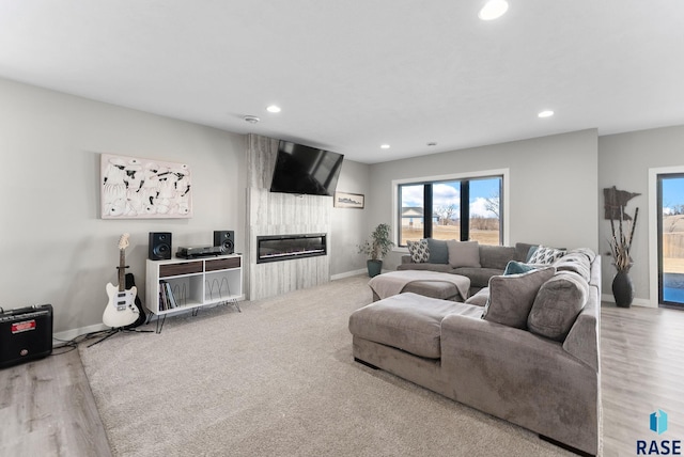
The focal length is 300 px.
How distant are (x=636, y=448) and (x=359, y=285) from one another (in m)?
4.18

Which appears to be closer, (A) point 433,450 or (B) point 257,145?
(A) point 433,450

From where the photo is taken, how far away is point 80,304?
10.5 feet

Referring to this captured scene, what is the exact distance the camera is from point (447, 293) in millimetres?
3688

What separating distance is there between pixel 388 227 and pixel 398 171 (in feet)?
4.14

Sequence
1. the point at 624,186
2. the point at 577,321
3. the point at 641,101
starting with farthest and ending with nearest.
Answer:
the point at 624,186, the point at 641,101, the point at 577,321

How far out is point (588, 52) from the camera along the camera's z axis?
2.31m

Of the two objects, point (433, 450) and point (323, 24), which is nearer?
point (433, 450)

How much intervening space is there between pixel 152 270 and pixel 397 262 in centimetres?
475

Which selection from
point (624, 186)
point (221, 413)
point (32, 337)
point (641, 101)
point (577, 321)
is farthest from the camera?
point (624, 186)

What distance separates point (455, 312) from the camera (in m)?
2.39

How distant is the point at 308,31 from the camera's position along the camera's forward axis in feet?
6.85

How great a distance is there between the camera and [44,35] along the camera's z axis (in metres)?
2.14

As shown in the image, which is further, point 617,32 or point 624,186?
point 624,186

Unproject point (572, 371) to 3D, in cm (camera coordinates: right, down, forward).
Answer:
(123, 76, 159)

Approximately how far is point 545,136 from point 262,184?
4464 millimetres

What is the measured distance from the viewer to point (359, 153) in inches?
234

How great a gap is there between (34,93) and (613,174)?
288 inches

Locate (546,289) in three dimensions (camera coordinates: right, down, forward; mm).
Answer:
(1198, 360, 1752)

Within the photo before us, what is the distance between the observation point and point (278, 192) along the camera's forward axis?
16.3 feet

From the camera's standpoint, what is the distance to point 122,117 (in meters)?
3.47

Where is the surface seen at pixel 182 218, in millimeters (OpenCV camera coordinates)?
(-2111, -134, 3953)

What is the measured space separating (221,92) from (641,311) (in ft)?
19.5
